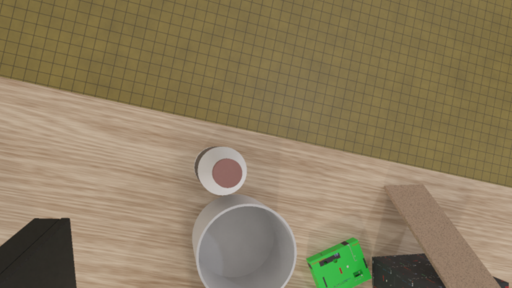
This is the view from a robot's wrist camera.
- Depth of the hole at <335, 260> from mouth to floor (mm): 4
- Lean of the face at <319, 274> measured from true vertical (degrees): 90
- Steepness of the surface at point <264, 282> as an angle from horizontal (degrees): 90
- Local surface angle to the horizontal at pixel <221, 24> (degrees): 0
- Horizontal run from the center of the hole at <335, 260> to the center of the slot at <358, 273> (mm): 39
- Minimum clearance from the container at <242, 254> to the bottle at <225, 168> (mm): 14
